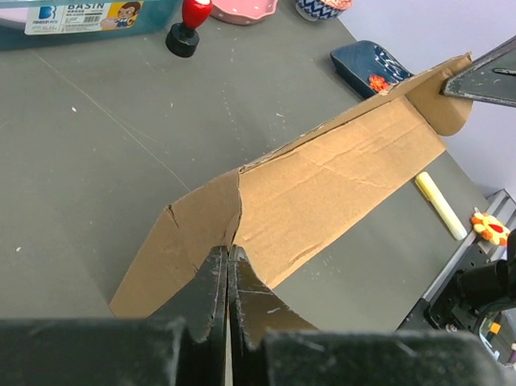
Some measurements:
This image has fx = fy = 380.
- is the gripper right of the white sticker
- Yes
- Please estimate how far the white sticker lies ahead of the gripper tips along its pointing axis. Use inches. Round it. Write numbers in words.
- Twelve inches
- Along the approach axis, how far is the box @ (283,206) ahead of the jaws? Use inches. Round it. Write numbers in words.
- Two inches
- Left of the end effector or right of it, where's the box @ (283,206)?
- Right
